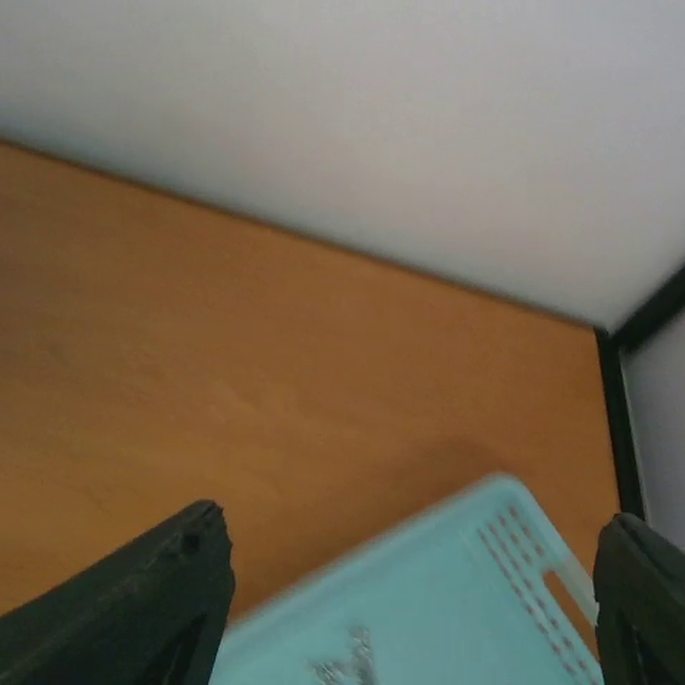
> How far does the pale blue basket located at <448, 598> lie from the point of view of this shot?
Around 40.4 cm
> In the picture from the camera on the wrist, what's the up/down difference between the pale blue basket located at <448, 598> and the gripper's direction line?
Down 28.1 cm
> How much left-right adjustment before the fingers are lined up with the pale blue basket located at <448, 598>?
Right 2.3 cm
